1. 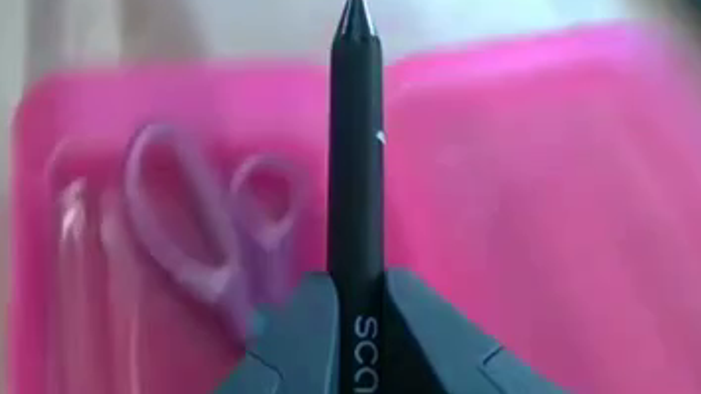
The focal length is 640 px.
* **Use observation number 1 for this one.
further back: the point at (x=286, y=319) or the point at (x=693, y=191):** the point at (x=693, y=191)
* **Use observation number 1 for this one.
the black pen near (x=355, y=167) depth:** 4.1 in
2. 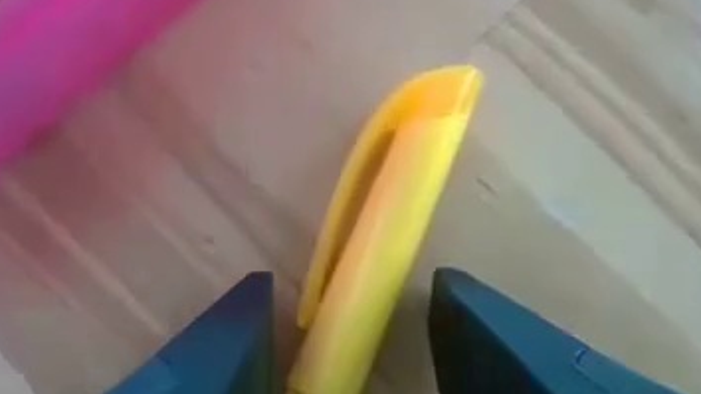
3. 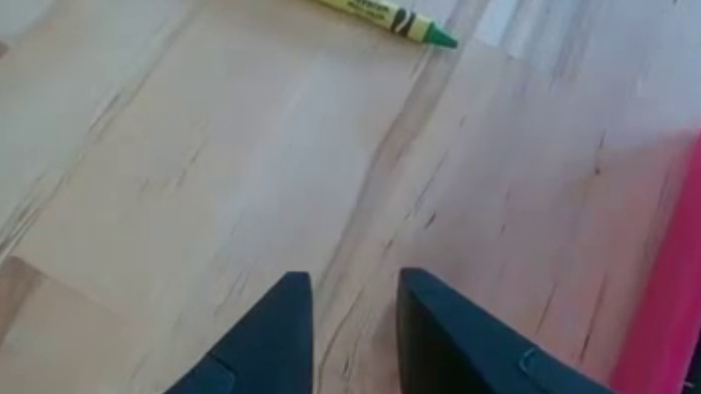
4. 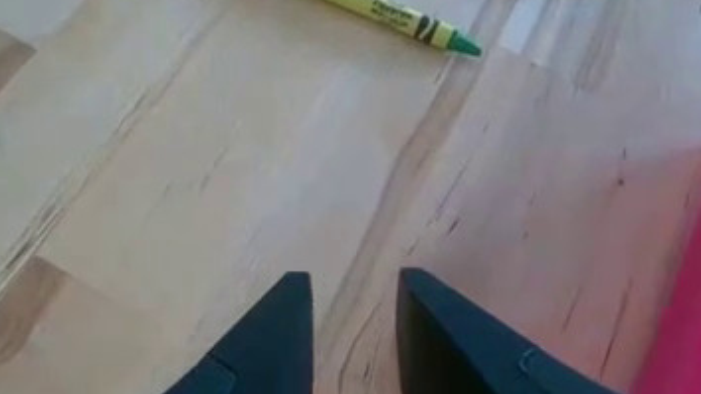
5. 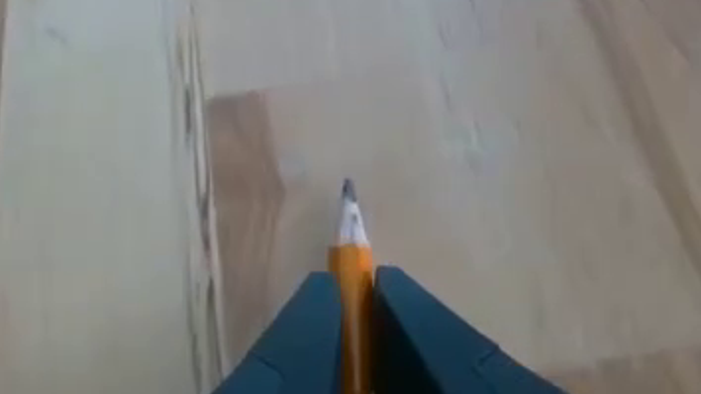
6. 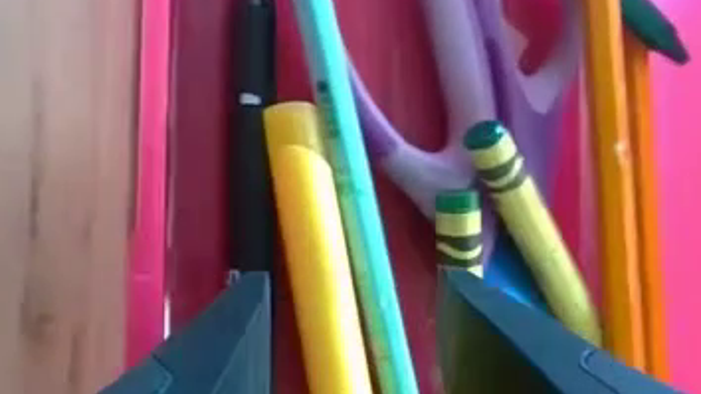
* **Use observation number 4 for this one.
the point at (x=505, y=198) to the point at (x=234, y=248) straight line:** 3.4 in
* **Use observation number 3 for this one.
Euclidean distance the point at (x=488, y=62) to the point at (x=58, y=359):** 6.7 in
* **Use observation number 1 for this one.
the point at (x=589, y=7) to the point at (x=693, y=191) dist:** 5.4 in
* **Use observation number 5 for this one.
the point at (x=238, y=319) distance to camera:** 4.1 in
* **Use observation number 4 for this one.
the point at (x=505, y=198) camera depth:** 8.3 in
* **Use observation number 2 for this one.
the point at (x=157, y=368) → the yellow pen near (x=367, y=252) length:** 1.7 in
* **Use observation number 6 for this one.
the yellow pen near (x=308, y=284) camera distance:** 4.7 in
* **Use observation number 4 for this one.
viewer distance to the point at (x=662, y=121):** 9.2 in
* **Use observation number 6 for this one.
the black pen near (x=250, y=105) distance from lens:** 4.8 in
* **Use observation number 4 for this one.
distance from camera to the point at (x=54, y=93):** 7.7 in
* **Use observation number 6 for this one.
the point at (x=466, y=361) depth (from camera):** 3.5 in
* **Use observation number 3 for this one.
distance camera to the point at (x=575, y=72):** 9.3 in
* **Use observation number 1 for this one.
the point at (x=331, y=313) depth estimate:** 3.3 in
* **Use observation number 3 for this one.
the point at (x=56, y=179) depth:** 7.2 in
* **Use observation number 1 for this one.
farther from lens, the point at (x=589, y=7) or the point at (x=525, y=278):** the point at (x=589, y=7)
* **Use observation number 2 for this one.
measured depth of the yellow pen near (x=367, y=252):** 4.1 in
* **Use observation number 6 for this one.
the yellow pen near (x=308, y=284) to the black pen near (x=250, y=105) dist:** 1.4 in
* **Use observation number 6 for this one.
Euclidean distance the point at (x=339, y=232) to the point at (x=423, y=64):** 1.8 in
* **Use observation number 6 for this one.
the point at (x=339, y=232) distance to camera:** 4.8 in
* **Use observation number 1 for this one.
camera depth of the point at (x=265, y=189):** 10.8 in
